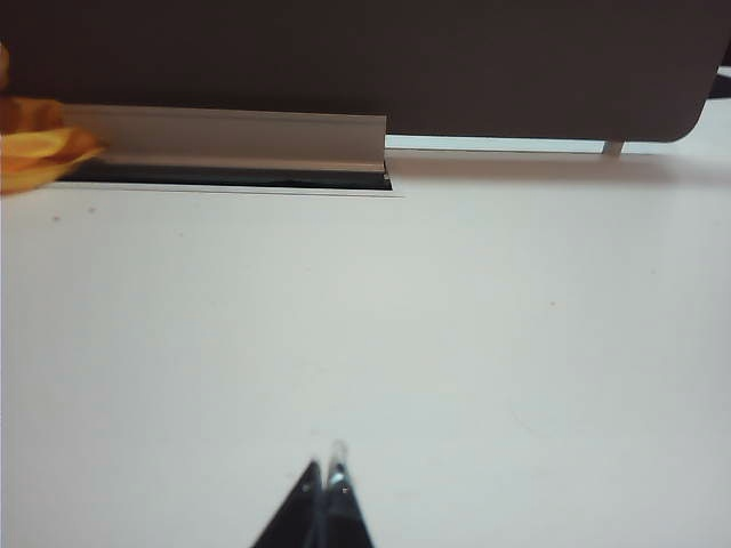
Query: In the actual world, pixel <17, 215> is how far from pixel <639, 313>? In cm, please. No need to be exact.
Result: 53 cm
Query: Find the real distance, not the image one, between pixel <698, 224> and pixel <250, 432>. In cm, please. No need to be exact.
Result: 50 cm
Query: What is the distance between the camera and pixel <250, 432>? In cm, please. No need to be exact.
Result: 28 cm
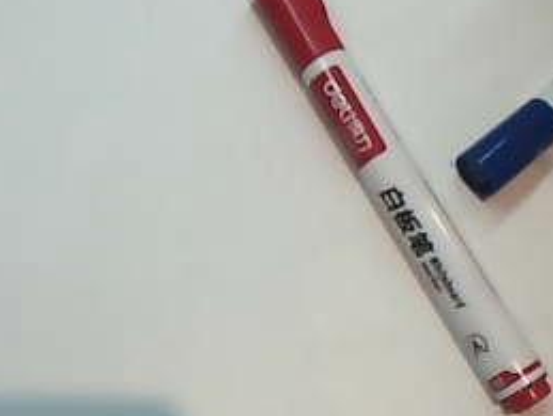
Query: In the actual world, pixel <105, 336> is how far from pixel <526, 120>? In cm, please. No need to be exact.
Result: 13 cm
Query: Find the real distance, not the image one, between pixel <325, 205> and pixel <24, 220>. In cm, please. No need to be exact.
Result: 8 cm
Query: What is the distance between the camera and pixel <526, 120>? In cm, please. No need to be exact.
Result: 27 cm
